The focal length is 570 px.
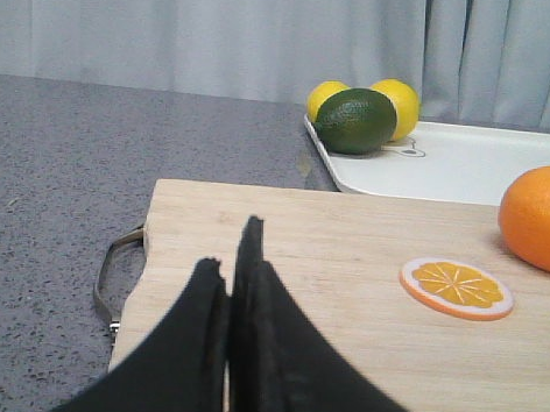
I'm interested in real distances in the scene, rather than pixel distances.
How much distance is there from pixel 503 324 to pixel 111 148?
35.9 cm

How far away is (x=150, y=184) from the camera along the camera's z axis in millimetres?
443

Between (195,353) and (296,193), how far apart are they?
0.340 m

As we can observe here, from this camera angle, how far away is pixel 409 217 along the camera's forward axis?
411 millimetres

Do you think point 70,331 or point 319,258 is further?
point 319,258

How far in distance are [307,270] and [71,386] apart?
136mm

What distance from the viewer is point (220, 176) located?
1.574 feet

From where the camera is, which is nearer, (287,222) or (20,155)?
(287,222)

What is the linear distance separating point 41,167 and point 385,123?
1.040 feet

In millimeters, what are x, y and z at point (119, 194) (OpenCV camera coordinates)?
(-115, -8, 416)

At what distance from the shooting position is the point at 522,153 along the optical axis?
66.4 cm

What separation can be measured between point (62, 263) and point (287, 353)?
0.265 m

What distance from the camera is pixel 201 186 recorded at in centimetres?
40.8

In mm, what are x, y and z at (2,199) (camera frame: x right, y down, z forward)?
(-187, -4, 384)

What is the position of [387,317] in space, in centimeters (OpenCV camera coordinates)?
(5.4, 5.4, 28.6)

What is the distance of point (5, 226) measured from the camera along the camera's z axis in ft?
1.146

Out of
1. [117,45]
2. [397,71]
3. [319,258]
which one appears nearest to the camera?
[319,258]

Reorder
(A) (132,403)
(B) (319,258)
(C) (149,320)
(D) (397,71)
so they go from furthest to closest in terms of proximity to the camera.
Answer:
(D) (397,71)
(B) (319,258)
(C) (149,320)
(A) (132,403)

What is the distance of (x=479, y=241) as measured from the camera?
38.8 centimetres

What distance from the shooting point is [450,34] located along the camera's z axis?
76.2 cm

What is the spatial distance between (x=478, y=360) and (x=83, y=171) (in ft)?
1.051

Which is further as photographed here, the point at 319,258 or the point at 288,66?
the point at 288,66

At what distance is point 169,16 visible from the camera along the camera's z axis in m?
0.716
